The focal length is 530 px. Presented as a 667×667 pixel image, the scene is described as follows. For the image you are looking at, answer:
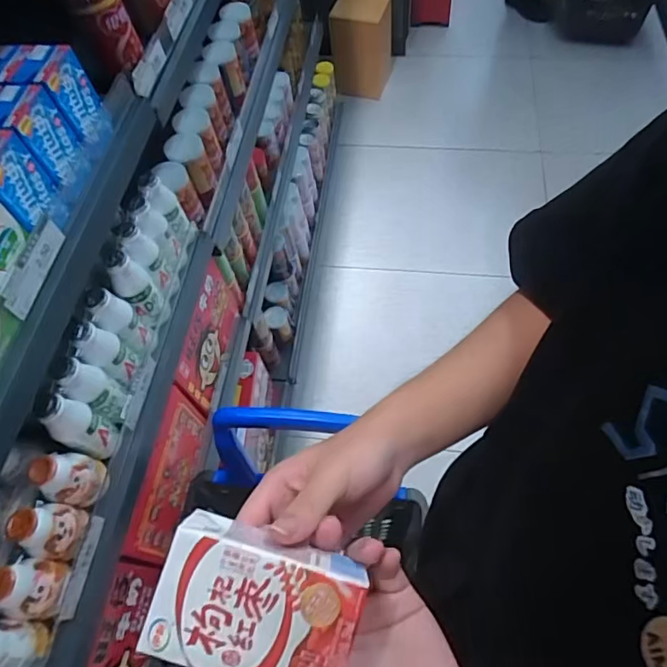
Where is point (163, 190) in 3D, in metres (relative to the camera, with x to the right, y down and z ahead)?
(-0.250, -0.216, 0.778)

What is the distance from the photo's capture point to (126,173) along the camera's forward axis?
65.6cm

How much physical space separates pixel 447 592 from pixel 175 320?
0.582 m

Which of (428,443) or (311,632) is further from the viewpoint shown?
(428,443)

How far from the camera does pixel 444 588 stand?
0.457m

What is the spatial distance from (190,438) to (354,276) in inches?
35.84

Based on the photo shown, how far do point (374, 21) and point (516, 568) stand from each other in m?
1.972

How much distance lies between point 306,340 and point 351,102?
965 millimetres

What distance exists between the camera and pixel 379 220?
70.37 inches

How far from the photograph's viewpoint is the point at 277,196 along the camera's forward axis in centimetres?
133.0

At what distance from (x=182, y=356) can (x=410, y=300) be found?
0.963 metres

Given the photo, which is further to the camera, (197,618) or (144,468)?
(144,468)

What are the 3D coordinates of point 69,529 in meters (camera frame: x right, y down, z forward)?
(-0.298, 0.219, 0.630)

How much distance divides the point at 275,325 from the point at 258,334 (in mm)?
85

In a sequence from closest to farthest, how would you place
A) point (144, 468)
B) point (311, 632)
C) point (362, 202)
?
point (311, 632) → point (144, 468) → point (362, 202)

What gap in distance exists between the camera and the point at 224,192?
1.009 meters

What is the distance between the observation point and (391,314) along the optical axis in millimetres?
1678

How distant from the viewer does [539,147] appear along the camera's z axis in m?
1.874

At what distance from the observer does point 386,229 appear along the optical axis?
5.844 feet

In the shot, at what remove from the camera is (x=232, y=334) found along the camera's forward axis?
3.634ft

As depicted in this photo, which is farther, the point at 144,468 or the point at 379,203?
the point at 379,203

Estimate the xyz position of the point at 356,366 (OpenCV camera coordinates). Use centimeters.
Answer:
(7.7, 9.0, 157.5)

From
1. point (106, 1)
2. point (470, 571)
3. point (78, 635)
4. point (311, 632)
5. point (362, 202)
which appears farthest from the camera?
point (362, 202)
